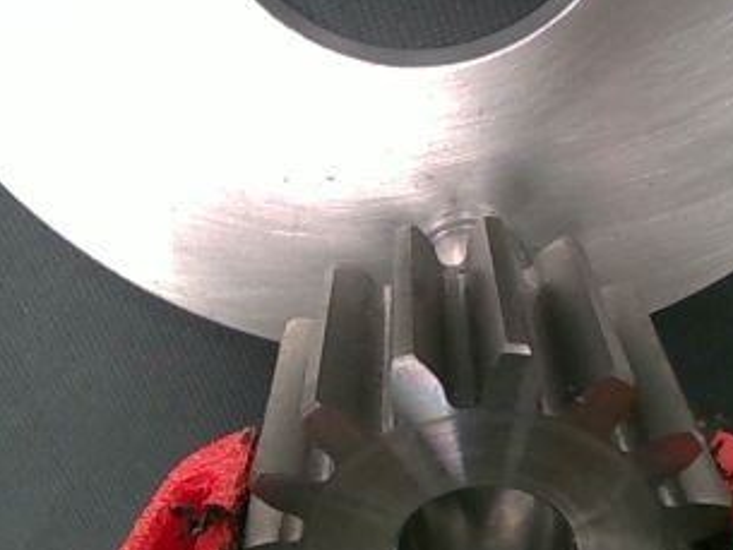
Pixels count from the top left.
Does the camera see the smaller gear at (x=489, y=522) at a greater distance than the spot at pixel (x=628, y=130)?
Nope.

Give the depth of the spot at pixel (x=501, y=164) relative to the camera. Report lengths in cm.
11 cm.

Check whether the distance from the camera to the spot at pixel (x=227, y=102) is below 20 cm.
Yep.

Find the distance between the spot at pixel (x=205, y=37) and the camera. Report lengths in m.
0.11 m.

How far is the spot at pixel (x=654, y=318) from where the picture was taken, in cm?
13 cm.

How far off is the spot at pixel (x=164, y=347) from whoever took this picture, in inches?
6 in.

